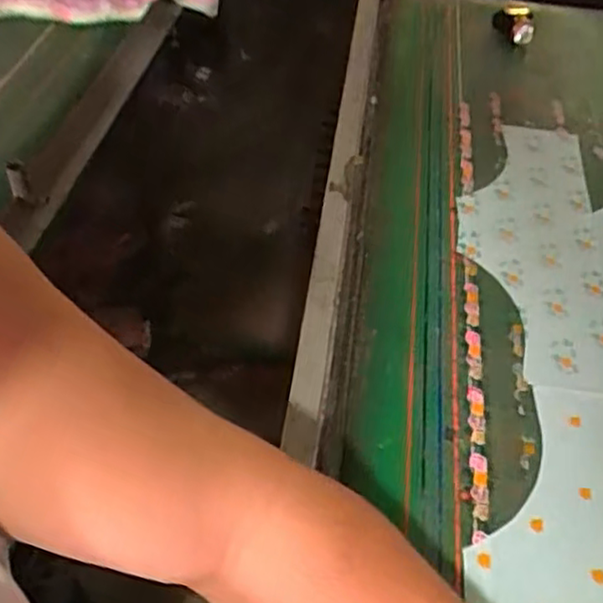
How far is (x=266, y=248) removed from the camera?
1.920m

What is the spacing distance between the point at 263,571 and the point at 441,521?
11.23 inches

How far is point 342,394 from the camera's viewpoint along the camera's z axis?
2.519 feet

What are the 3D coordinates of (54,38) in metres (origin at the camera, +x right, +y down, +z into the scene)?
(-0.490, -0.522, 1.336)

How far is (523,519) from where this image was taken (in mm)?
604

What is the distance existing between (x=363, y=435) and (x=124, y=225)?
1.459 m

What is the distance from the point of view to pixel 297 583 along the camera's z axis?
14.31 inches

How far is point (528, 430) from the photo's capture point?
0.661m

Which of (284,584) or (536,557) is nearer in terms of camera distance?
(284,584)

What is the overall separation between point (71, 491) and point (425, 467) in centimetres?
39.6

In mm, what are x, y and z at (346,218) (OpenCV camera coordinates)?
(57, -106, 840)

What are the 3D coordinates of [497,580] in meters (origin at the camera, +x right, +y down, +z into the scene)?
(0.168, 0.238, 0.572)

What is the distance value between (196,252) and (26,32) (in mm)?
895

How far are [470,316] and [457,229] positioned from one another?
0.438ft

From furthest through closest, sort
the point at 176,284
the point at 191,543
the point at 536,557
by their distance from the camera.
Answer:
the point at 176,284, the point at 536,557, the point at 191,543

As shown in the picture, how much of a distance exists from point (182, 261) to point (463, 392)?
1392 mm

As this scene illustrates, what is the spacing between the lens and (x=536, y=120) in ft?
3.494

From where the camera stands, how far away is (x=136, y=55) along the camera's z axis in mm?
1271

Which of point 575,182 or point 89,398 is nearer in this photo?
point 89,398

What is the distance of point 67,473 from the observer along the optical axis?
0.294 metres

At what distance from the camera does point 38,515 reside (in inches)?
11.45

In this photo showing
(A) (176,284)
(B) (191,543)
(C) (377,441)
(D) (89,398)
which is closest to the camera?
(D) (89,398)

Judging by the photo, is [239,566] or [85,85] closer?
[239,566]
